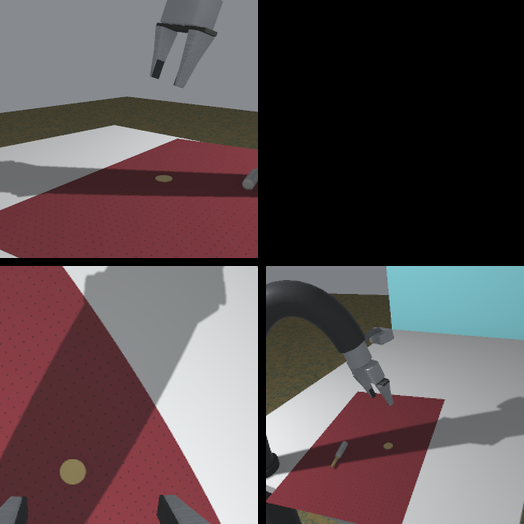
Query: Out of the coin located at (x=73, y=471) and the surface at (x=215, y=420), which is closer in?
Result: the coin located at (x=73, y=471)
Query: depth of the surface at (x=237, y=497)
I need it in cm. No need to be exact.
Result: 32 cm
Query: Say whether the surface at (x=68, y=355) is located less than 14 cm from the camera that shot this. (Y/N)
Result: N
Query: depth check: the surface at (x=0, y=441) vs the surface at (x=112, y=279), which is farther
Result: the surface at (x=112, y=279)
